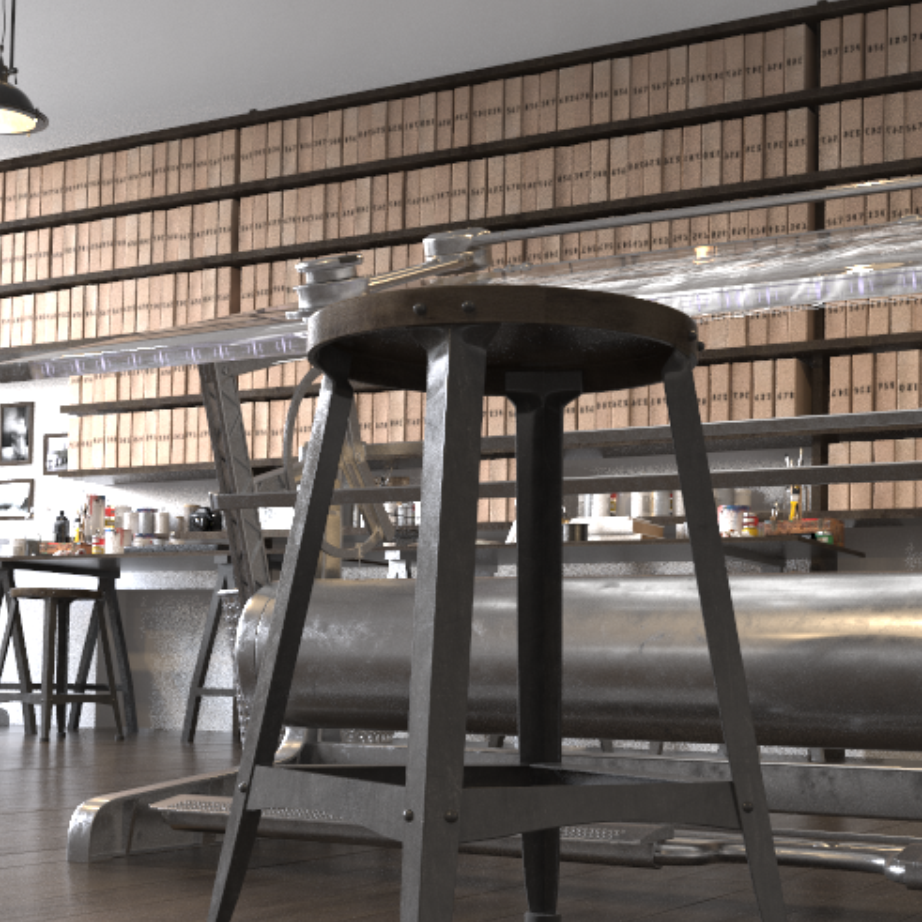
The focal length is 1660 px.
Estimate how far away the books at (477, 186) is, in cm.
606.6
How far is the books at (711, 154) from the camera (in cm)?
561.6
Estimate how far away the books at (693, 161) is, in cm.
565.5
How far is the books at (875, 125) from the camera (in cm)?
534.0
